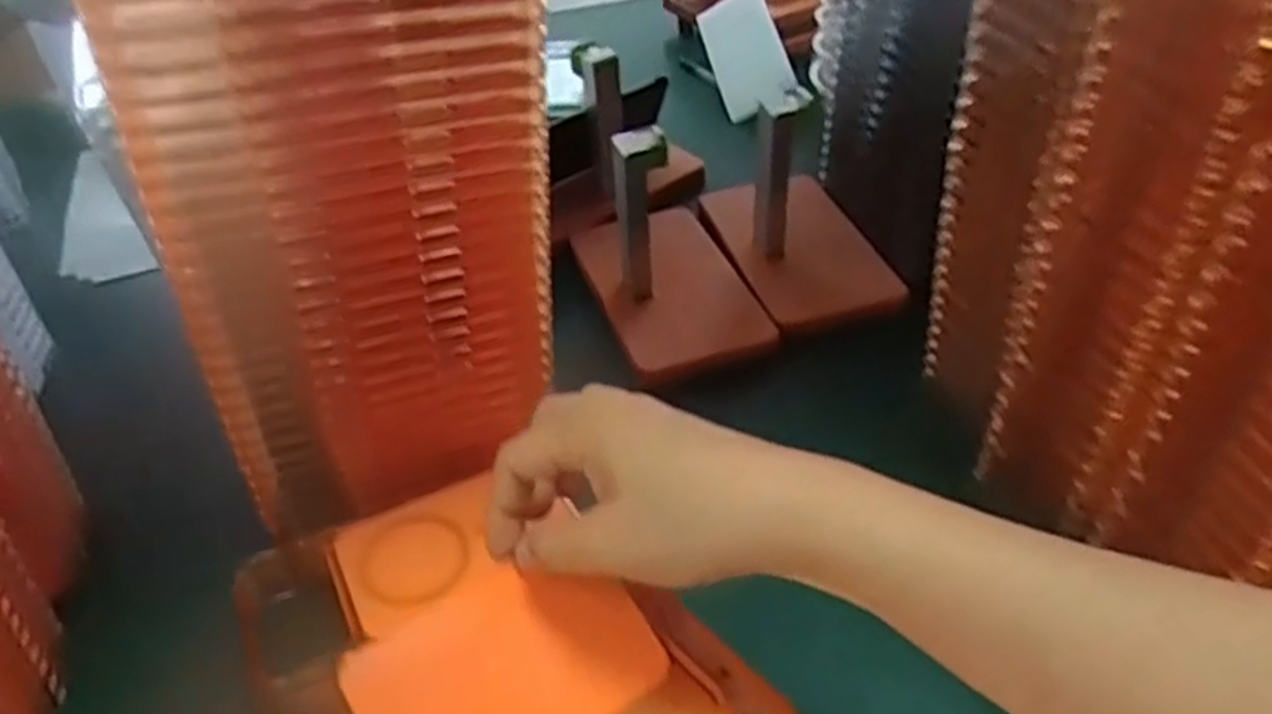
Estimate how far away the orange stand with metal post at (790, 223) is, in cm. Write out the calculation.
Edges: (759, 112), (893, 312)
True span ≈ 16.6 cm
Span in the image = √((893 - 759)² + (312 - 112)²) = 241 px
Focal length ≈ 900 px
Depth = focal length · true span / span in the image = 900 · 16.6 / 241 = 62.0 cm
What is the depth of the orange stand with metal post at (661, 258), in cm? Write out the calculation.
Edges: (613, 135), (745, 356)
True span ≈ 17.0 cm
Span in the image = √((745 - 613)² + (356 - 135)²) = 257 px
Depth = focal length · true span / span in the image = 900 · 17.0 / 257 = 59.5 cm
